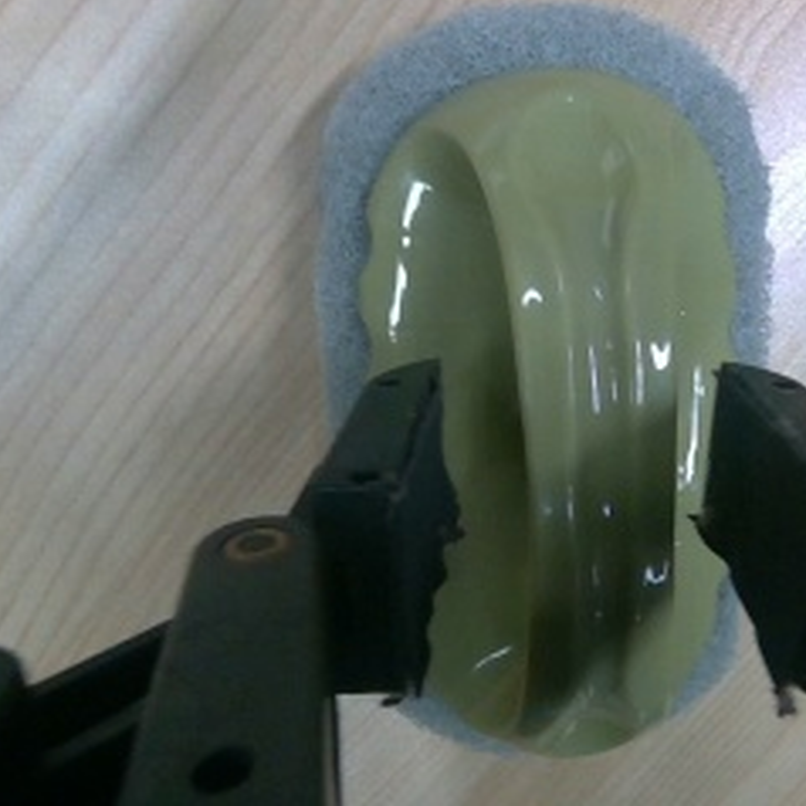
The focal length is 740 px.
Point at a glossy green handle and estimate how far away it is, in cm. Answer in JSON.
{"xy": [550, 276], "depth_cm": 9.2}
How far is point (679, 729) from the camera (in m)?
0.169
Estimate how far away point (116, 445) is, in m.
0.144
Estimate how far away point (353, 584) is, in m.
0.076
